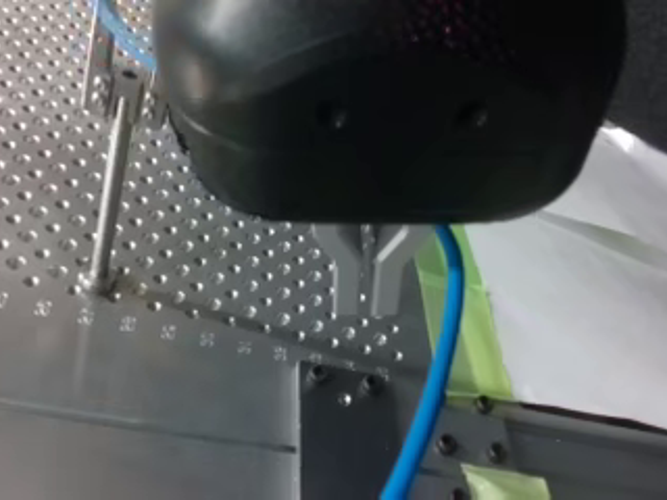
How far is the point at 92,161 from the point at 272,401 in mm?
191

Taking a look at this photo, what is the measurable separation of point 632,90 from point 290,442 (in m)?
0.695

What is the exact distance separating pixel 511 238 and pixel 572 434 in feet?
0.561

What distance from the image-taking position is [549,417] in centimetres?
38.1

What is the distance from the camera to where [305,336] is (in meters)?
0.351

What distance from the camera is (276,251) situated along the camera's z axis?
39.1cm

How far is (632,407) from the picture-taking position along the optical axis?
1.359ft

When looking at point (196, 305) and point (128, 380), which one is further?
point (196, 305)

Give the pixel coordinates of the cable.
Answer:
(440, 359)

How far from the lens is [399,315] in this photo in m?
0.391

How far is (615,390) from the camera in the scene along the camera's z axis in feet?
1.375

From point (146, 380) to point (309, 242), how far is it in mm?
150

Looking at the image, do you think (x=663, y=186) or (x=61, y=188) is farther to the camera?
(x=663, y=186)

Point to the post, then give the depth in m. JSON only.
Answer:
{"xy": [111, 178], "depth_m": 0.279}

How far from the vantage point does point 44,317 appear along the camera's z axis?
30.0 cm

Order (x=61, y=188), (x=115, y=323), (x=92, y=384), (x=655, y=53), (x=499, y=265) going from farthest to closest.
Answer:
(x=655, y=53)
(x=499, y=265)
(x=61, y=188)
(x=115, y=323)
(x=92, y=384)

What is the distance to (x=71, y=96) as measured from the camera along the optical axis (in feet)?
1.400

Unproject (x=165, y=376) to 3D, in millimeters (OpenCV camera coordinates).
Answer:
(-81, 61, 301)

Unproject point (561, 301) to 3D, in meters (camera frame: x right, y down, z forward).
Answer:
(0.168, 0.038, 0.470)
